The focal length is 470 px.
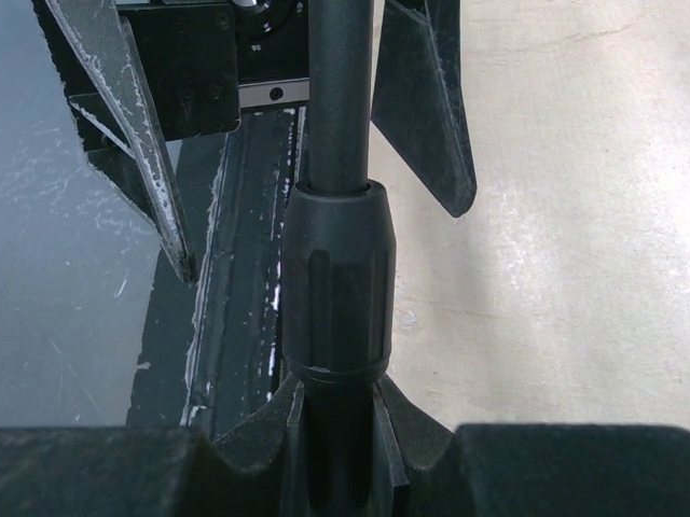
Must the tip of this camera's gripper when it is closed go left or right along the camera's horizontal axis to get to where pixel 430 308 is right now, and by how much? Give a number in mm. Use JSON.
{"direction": "right", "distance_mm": 56}

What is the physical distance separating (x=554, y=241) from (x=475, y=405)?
11.0cm

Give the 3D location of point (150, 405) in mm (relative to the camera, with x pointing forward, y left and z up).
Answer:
(329, 138, -104)

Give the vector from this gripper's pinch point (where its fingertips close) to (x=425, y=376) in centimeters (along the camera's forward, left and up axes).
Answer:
(13.5, -5.0, -3.3)

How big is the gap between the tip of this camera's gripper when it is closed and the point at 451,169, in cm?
8.0

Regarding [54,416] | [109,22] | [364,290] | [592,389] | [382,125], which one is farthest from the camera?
[54,416]

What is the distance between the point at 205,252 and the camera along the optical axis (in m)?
0.367

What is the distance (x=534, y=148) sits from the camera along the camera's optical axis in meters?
0.314

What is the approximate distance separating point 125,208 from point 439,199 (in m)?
0.337

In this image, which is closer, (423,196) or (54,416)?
(423,196)

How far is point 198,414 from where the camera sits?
12.42 inches

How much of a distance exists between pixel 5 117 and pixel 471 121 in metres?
0.535

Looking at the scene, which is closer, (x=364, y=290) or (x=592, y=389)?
(x=364, y=290)

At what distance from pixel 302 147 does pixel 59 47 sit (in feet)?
0.809

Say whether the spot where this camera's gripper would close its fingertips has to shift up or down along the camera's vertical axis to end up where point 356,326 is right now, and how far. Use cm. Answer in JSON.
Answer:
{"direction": "up", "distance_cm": 2.4}

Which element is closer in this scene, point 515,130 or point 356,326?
point 356,326

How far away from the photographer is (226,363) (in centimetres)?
32.4

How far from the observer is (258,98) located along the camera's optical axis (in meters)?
0.198

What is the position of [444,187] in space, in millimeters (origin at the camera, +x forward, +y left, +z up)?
(168, -36, 25)

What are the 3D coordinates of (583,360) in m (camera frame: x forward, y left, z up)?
(0.255, -0.131, -0.056)

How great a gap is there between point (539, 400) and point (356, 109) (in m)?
0.226

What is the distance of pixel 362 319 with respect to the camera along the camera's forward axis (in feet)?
0.306

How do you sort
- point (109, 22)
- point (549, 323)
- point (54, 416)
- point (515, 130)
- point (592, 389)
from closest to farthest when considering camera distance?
point (109, 22)
point (592, 389)
point (549, 323)
point (515, 130)
point (54, 416)

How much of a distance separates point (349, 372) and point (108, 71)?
0.102 m

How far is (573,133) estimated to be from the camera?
1.015 feet

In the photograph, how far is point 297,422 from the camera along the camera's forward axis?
9.3cm

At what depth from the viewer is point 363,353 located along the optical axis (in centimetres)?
9.7
